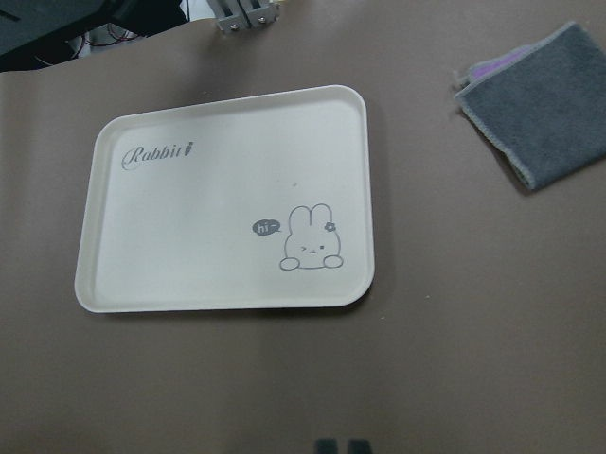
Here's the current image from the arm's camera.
distance from camera to point (513,89) in inches? -> 15.4 inches.
Point (290,225) — depth in inches? -> 16.5 inches.
Tell me which of point (140,344) and point (201,75) sits nearer to the lens. -> Point (140,344).
Now find how far point (491,374) is from point (140,344). Use inches. -> 12.5 inches.
Is point (491,374) at less than 8.5 inches from the camera? (yes/no) -> No.
